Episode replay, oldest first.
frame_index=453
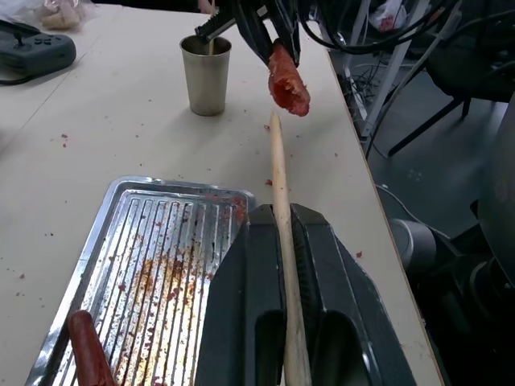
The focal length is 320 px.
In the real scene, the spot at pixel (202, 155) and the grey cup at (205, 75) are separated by 9.6 cm, point to point.
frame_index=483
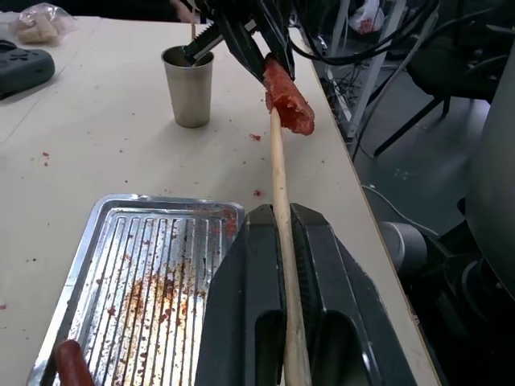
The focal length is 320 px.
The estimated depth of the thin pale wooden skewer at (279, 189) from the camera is 9.6 cm.
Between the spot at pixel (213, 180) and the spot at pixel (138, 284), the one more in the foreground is the spot at pixel (138, 284).
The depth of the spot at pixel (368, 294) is 6.2 cm.
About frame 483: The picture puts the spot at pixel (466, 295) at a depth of 32.6 cm.
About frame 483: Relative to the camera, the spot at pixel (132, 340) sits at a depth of 21.9 cm.
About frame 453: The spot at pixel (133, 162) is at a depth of 34.1 cm.
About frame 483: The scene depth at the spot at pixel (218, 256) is 27.1 cm.
